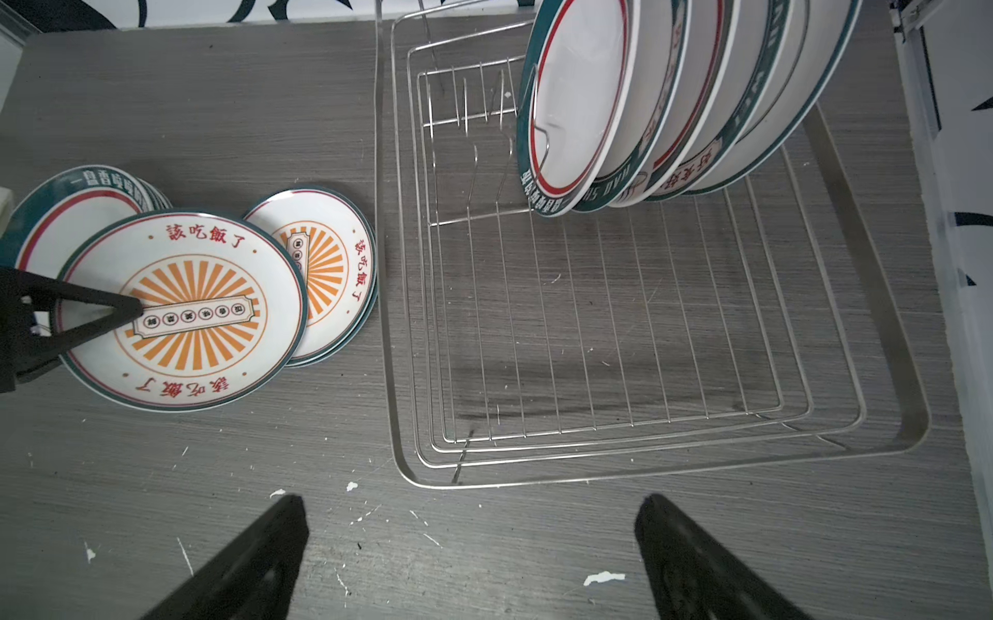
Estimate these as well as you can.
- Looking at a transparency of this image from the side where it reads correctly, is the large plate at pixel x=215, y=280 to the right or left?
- left
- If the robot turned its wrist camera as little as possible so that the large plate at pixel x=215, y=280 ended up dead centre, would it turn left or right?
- left
